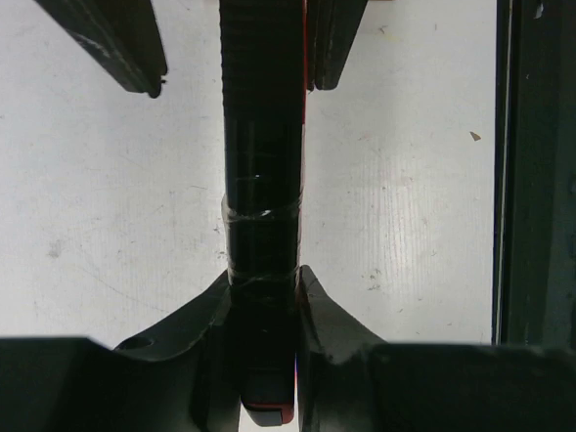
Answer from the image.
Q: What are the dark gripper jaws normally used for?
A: Grasping and holding objects
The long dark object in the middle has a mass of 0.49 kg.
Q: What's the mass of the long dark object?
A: 0.49 kg
Q: How far does the camera sit from the point at (261, 155)? In centimeters, please. Just the number.
A: 9.1
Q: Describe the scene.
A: A long, dark object with red along its edge and at its tip runs down the middle of the view, close to the camera. Dark gripper parts are at the top and bottom of the image. Behind them is a scuffed, pale surface with a dark strip along the right side.
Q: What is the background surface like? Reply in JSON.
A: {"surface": "flat and scuffed", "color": "pale grey-white"}
